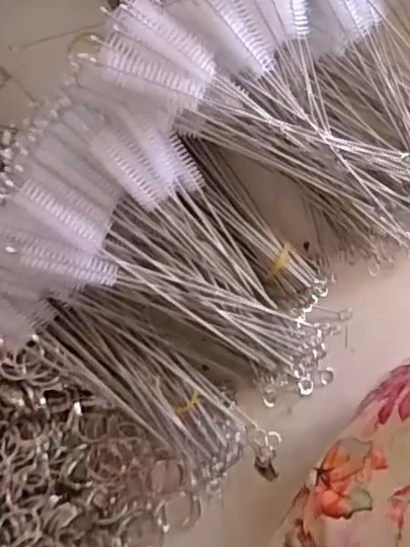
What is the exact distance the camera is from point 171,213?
1.168ft

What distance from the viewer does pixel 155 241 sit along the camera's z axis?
355 mm

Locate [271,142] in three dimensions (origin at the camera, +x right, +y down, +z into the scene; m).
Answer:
(0.039, -0.077, 0.332)

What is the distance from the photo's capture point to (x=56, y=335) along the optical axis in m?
0.388

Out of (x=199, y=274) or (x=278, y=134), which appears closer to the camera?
(x=278, y=134)

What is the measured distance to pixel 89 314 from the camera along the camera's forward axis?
39.0 centimetres

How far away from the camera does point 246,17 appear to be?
0.972 feet

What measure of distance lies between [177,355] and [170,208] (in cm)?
9.4

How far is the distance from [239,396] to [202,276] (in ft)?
0.303

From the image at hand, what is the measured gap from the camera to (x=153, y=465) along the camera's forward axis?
0.428 m

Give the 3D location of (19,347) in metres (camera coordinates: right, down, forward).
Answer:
(-0.104, 0.037, 0.382)

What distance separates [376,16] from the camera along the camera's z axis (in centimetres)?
32.5

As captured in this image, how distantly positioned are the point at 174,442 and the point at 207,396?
32mm

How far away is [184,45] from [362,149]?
0.126 metres

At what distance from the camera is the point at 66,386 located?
0.399 m

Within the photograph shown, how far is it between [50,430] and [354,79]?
0.286 m

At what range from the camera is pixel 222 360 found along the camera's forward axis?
0.403 meters

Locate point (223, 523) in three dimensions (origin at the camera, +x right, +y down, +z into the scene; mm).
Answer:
(17, 156, 434)

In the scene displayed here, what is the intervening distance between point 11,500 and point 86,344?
102 mm
